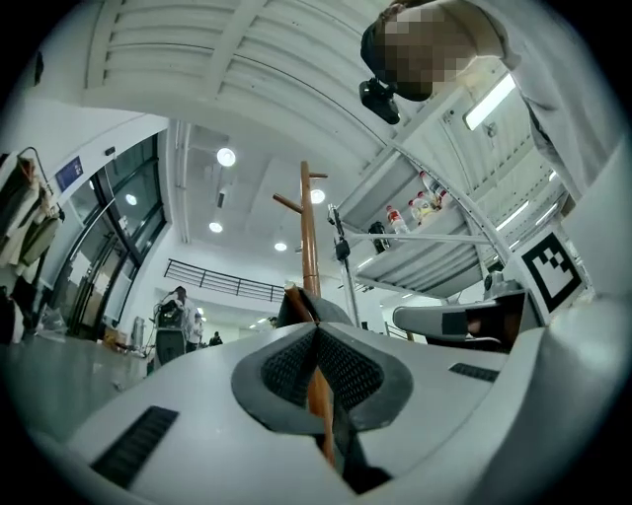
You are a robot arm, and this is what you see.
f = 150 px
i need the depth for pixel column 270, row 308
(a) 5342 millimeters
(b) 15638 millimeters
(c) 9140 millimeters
(a)
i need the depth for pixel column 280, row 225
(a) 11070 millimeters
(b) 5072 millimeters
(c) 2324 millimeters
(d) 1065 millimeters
(b)
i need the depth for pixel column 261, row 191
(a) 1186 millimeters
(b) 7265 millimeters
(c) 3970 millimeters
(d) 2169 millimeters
(c)
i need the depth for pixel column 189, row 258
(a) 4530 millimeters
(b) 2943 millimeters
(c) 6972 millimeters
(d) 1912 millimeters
(a)
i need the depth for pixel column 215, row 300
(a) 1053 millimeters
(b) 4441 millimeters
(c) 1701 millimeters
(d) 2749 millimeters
(b)
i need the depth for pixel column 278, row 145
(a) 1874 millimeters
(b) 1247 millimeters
(b)
